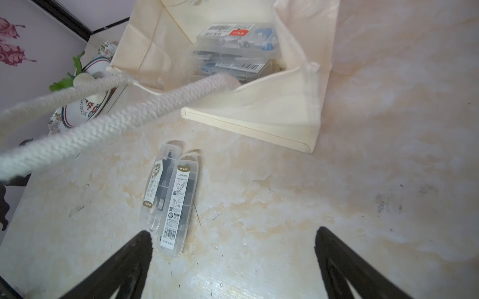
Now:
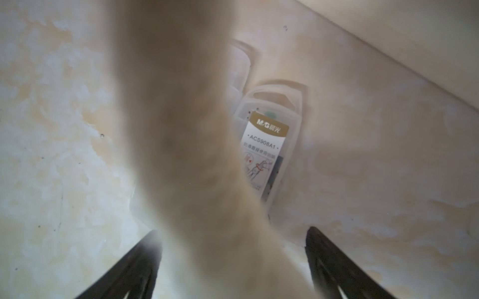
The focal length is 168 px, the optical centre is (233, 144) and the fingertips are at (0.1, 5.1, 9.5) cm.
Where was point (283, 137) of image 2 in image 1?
[188, 171]
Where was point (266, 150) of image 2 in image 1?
[183, 178]
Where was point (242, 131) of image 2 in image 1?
[176, 173]
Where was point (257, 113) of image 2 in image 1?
[180, 165]
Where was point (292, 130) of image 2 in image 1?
[194, 168]
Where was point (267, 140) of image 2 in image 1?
[183, 174]
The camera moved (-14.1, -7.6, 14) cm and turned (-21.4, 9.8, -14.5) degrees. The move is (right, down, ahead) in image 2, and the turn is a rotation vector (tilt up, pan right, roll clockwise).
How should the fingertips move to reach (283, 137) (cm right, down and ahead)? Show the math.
In image 1: (188, 171)
Lens distortion: small
Without the rotation = (188, 171) rotated by (21.4, -9.8, 14.5) degrees = (156, 90)
Disparity in x = 156 − 283 = -127 px
Pixels from centre = 156 − 233 = -77 px
Depth = (focal length × move right − pixels from centre × move ahead) ÷ disparity = (168 × (-14.1) − (-77) × 14) ÷ (-127) = (-2368.8 − (-1078)) ÷ (-127) = -1290.8 ÷ (-127) = 10.2 cm
Right of the camera = (x − centre x) × depth ÷ focal length = (283 − 233) × 10.2 ÷ 168 = 3.0 cm
Down from the camera = (y − centre y) × depth ÷ focal length = (137 − 144) × 10.2 ÷ 168 = -0.4 cm
From the fingertips = (right, down, depth) − fingertips = (3.0, -0.4, 10.2) − (0.1, 5.1, 9.5) = (2.9, -5.5, 0.7) cm
Between the fingers? no
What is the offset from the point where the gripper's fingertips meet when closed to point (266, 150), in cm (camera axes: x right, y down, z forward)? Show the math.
In image 1: (183, 178)
Lens distortion: small
Without the rotation = (183, 178) rotated by (21.4, -9.8, 14.5) degrees = (150, 96)
Disparity in x = 150 − 266 = -116 px
Pixels from centre = 150 − 233 = -83 px
Depth = (focal length × move right − pixels from centre × move ahead) ÷ disparity = (168 × (-14.1) − (-83) × 14) ÷ (-116) = (-2368.8 − (-1162)) ÷ (-116) = -1206.8 ÷ (-116) = 10.4 cm
Right of the camera = (x − centre x) × depth ÷ focal length = (266 − 233) × 10.4 ÷ 168 = 2.0 cm
Down from the camera = (y − centre y) × depth ÷ focal length = (150 − 144) × 10.4 ÷ 168 = 0.4 cm
From the fingertips = (right, down, depth) − fingertips = (2.0, 0.4, 10.4) − (0.1, 5.1, 9.5) = (1.9, -4.7, 0.9) cm
Between the fingers? no
